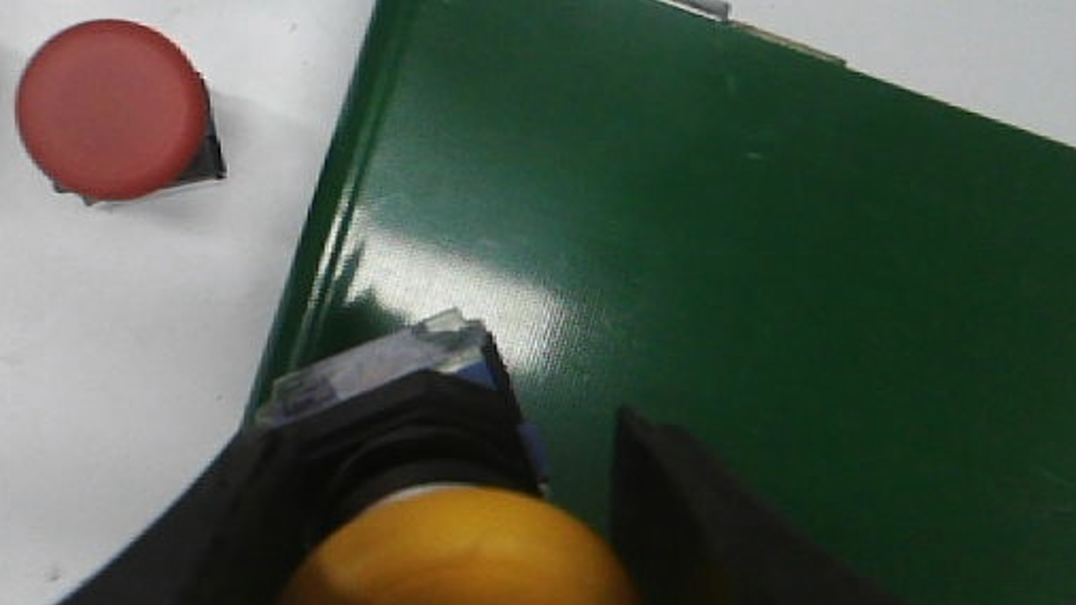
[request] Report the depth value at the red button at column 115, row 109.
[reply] That's 8.7in.
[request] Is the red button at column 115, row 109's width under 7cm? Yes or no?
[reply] yes
